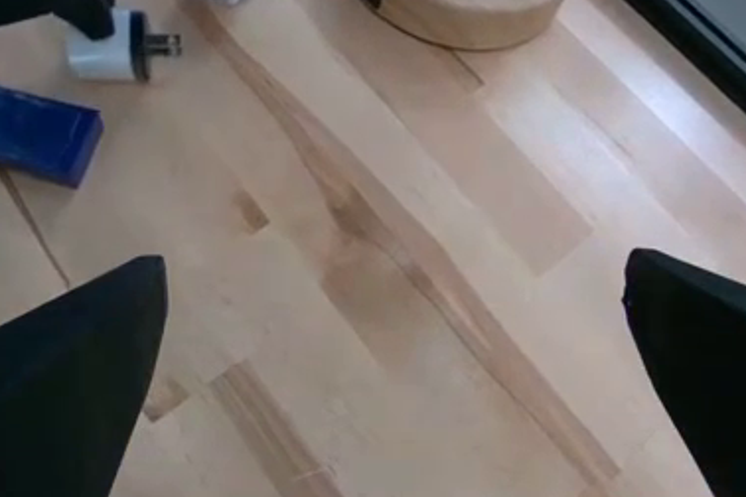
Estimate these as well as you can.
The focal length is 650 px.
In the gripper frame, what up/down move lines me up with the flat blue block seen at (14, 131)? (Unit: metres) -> 0.022 m down
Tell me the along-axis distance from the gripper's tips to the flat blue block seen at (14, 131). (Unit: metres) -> 0.172 m
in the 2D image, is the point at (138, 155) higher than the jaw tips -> yes
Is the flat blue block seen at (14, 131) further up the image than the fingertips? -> yes
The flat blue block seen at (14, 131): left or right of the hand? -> left
